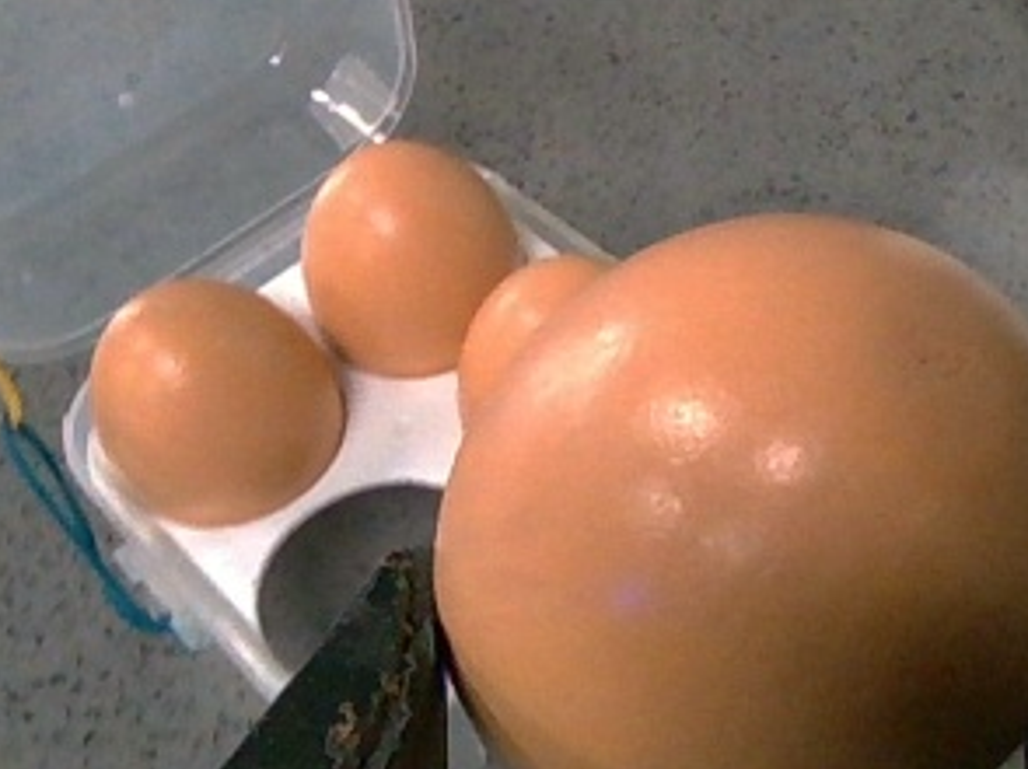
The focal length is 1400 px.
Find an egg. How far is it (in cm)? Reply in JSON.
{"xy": [771, 550], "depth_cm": 7.8}
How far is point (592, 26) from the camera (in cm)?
37.7
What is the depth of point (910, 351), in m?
0.083
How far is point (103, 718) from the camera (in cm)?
25.0
